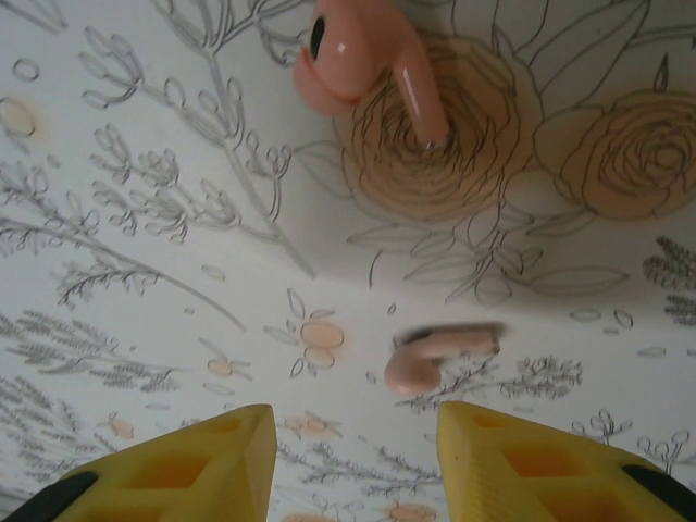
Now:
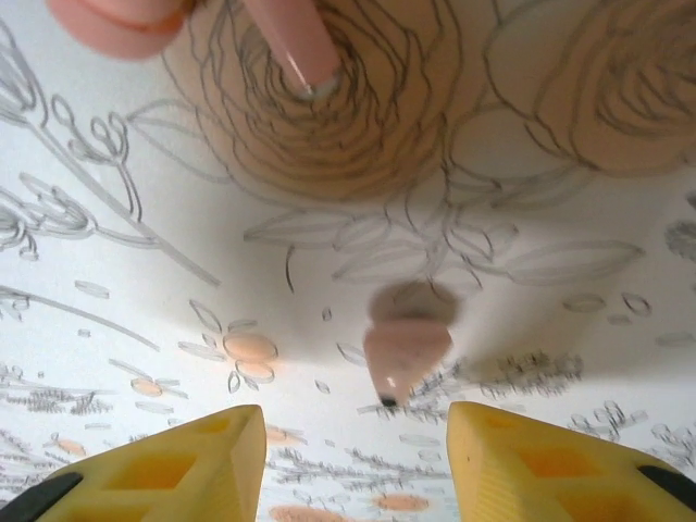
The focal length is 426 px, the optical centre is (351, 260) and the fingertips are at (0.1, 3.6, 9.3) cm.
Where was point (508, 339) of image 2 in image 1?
[527, 343]
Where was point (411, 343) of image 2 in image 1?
[452, 341]
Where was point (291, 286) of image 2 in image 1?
[371, 283]
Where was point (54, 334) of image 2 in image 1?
[164, 310]
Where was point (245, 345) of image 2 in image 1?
[318, 332]
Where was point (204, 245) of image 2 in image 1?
[315, 244]
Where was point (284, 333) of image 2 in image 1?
[353, 323]
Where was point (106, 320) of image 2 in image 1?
[212, 300]
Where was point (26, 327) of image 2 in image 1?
[143, 302]
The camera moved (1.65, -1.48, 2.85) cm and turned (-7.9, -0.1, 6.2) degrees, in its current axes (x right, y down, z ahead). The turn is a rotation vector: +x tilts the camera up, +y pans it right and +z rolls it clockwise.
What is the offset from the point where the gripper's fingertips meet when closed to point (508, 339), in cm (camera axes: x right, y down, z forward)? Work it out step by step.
Match in image 1: (527, 343)
Lens distortion: small
Corrected for the turn = (527, 343) rotated by (7.9, 0.1, -6.2) degrees = (530, 264)
Parallax in y = 264 - 339 = -75 px
Pixels from centre = 264 - 260 = 4 px
Depth = (focal length · move down - pixels from centre · move ahead) / parallax = (426 · (-1.48) - 4 · 2.85) / (-75) = (-630.48 - 11.4) / (-75) = -641.88 / (-75) = 8.6 cm
Right of the camera = (x - centre x) · depth / focal length = (508 - 351) · 8.6 / 426 = 3.2 cm
Down from the camera = (y - centre y) · depth / focal length = (339 - 260) · 8.6 / 426 = 1.6 cm
Offset = (right, down, depth) - fingertips = (3.2, 1.6, 8.6) - (0.1, 3.6, 9.3) = (3.1, -2.0, -0.7) cm
Would closing now pinch that exact spot? no
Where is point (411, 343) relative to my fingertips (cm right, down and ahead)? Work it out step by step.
Match in image 1: (452, 341)
Lens distortion: small
Corrected for the turn = (452, 341) rotated by (7.9, 0.1, -6.2) degrees = (456, 270)
Parallax in y = 270 - 343 = -73 px
Pixels from centre = 270 - 260 = 10 px
Depth = (focal length · move down - pixels from centre · move ahead) / parallax = (426 · (-1.48) - 10 · 2.85) / (-73) = (-630.48 - 28.5) / (-73) = -658.98 / (-73) = 9.0 cm
Right of the camera = (x - centre x) · depth / focal length = (411 - 351) · 9.0 / 426 = 1.3 cm
Down from the camera = (y - centre y) · depth / focal length = (343 - 260) · 9.0 / 426 = 1.8 cm
Offset = (right, down, depth) - fingertips = (1.3, 1.8, 9.0) - (0.1, 3.6, 9.3) = (1.2, -1.8, -0.3) cm
Would closing now pinch that exact spot? maybe
